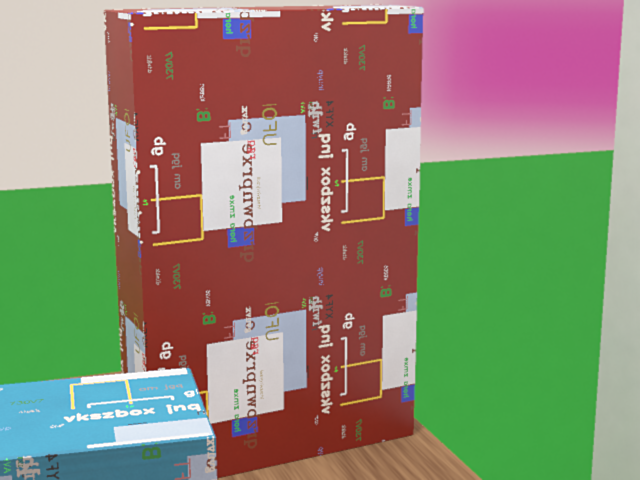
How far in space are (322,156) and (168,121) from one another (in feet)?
0.326

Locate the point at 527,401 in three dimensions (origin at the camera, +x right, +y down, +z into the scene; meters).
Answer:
(0.483, 0.376, 2.478)

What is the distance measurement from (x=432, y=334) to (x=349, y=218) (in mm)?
2309

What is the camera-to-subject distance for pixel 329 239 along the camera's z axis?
2.144ft

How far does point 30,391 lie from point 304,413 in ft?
1.004

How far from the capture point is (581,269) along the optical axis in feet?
11.688

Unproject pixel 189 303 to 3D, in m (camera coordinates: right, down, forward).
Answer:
(-0.076, 0.037, 0.621)

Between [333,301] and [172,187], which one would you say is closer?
[172,187]

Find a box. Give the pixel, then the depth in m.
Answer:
(271, 217), 0.632 m

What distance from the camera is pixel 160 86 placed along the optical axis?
23.00 inches

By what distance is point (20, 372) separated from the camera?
2.657 metres

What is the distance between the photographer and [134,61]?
57.5 cm

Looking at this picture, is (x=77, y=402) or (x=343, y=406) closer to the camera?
(x=77, y=402)

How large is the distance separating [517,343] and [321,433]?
2247 mm

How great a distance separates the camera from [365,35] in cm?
63.4

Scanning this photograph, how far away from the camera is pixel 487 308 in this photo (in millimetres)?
3155

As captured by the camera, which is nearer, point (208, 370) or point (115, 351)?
point (208, 370)

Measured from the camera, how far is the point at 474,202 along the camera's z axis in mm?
4582
